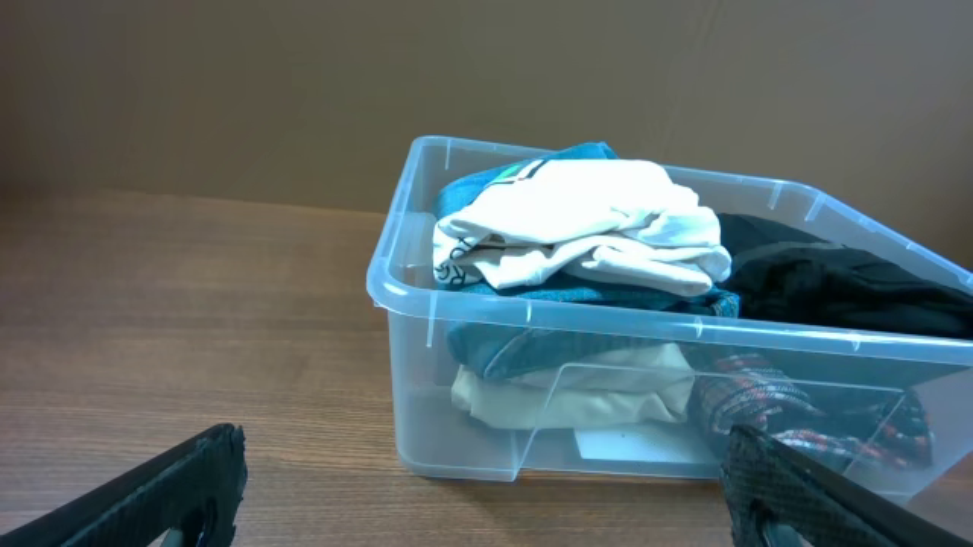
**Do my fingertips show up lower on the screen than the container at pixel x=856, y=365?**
Yes.

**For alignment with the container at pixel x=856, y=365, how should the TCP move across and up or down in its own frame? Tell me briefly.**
You'd move 18.1 cm to the right and 7.3 cm down.

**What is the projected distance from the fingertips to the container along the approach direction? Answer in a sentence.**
The remaining forward travel before the fingers are even with the container is 12.5 cm.

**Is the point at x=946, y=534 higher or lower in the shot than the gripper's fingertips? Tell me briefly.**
The point at x=946, y=534 is lower in the shot.

